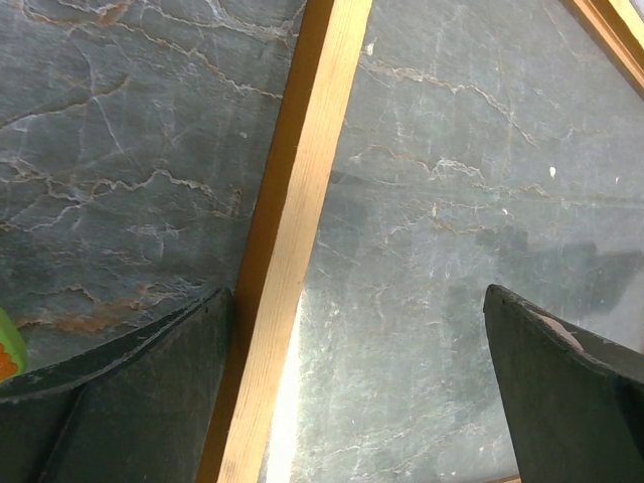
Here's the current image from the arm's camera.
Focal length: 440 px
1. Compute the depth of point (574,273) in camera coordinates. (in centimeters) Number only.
29.4
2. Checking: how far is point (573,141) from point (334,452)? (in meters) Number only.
0.241
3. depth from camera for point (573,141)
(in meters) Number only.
0.273
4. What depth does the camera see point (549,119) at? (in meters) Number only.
0.255
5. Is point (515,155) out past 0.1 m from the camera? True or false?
true
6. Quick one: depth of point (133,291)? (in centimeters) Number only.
14.0
